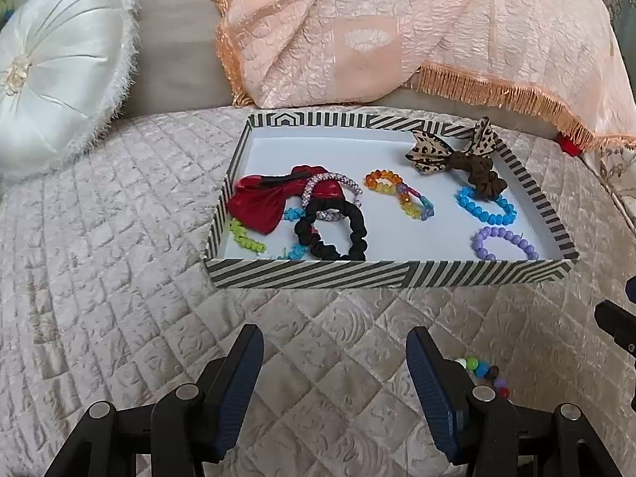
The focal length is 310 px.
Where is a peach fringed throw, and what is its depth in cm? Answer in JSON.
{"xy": [332, 14], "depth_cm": 36.2}
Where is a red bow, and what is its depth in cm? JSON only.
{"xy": [256, 202], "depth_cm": 26.3}
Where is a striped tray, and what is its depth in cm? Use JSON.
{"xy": [228, 271], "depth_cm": 21.7}
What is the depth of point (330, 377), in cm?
19.6
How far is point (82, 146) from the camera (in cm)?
34.0
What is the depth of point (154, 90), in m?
0.45
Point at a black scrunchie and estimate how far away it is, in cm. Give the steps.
Location: (307, 236)
Edge pixels: (294, 228), (365, 229)
Span in the image = √((365 - 294)² + (229 - 228)²) = 71 px
Real span ≈ 5.9 cm
Depth = focal length × real span / span in the image = 310 × 5.9 / 71 = 25.8 cm
